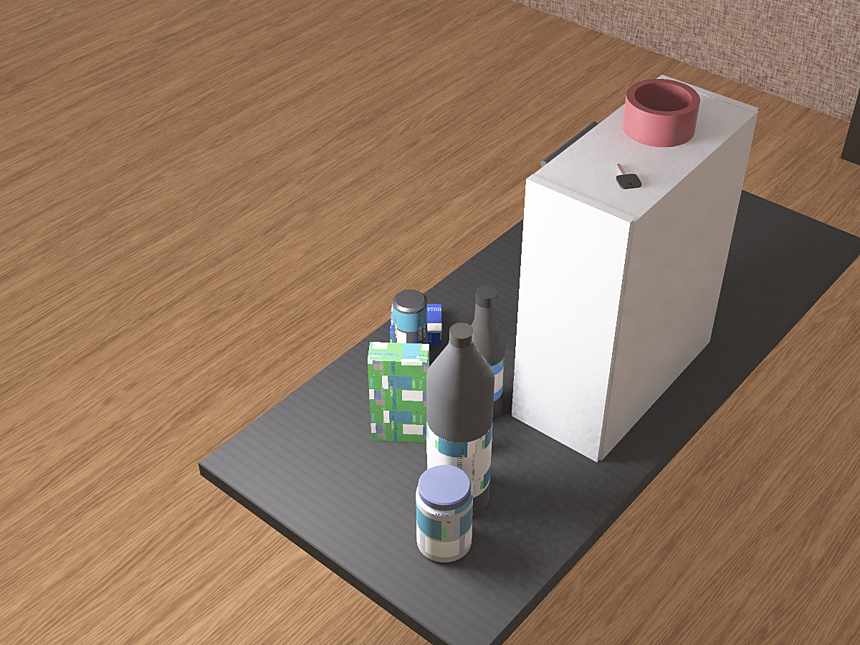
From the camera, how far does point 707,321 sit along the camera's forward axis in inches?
71.27

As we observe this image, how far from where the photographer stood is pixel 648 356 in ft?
5.405

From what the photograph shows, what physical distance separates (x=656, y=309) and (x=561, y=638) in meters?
1.151

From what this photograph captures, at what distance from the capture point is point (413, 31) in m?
4.656

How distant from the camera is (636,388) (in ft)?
5.447

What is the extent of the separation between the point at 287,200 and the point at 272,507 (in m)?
2.258

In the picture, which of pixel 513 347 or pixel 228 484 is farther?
pixel 513 347

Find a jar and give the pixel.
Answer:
(444, 513)

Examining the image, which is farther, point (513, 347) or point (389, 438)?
point (513, 347)

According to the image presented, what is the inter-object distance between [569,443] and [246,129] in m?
2.695

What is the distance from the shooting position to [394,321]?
5.770ft

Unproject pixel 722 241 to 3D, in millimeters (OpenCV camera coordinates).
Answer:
(434, -121, 1698)

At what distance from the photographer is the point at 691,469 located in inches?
112.66

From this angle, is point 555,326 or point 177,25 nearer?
point 555,326

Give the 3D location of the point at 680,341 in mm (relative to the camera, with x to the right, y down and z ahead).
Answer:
(381, 29, 1739)

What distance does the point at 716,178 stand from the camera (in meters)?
1.561

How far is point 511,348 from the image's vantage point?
1.857 meters

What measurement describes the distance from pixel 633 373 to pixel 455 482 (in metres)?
0.321
